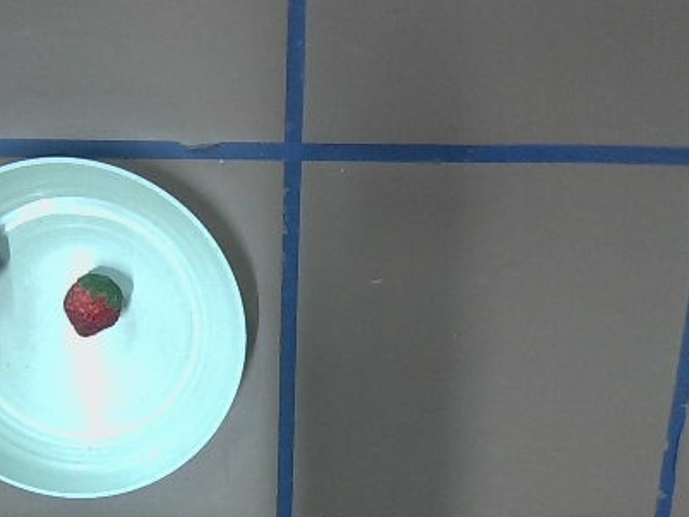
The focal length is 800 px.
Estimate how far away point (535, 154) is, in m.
0.447
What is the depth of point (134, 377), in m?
0.477
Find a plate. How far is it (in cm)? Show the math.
Location: (144, 433)
Edges: (70, 160), (70, 497)
Apparent span = 497 − 160 = 337 px
Real span ≈ 19.6 cm
Distance = focal length × real span ÷ apparent span = 800 × 19.6 ÷ 337 = 46.5 cm
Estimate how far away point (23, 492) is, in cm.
50.5
